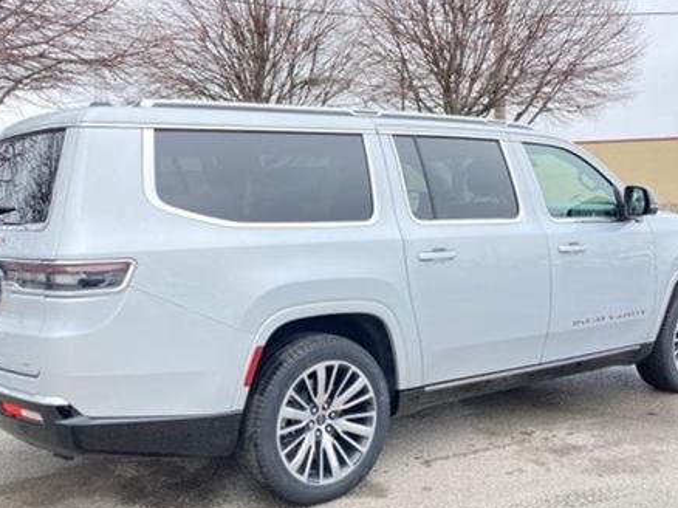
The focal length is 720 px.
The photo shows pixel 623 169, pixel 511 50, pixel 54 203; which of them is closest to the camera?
pixel 54 203

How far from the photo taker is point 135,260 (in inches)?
115

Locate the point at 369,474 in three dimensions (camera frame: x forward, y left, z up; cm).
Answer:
(391, -17, -121)

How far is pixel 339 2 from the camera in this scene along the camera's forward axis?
16080 millimetres

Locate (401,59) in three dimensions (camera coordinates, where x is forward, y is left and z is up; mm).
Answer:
(15165, -1279, 3982)

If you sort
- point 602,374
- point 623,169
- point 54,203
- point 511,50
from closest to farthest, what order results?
point 54,203, point 602,374, point 511,50, point 623,169

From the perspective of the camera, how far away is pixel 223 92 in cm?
1660

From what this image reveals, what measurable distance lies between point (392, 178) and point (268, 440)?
1.50 metres

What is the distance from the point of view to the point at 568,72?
1493cm

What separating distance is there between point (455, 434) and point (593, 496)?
1116 millimetres

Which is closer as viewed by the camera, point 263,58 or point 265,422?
point 265,422

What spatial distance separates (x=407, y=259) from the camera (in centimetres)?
376

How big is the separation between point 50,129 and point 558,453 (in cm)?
328

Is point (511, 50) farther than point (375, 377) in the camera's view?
Yes

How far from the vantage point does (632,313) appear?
16.1ft

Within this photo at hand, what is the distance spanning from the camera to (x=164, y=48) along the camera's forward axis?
11711 mm

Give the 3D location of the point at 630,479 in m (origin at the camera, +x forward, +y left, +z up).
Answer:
(3.86, -1.56, -1.20)

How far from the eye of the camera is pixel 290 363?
11.0 feet

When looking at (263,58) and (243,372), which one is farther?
(263,58)

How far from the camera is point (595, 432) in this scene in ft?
15.2

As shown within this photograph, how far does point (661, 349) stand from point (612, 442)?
3.74 feet

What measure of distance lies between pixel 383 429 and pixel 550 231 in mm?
1661

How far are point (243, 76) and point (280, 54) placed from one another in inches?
38.0
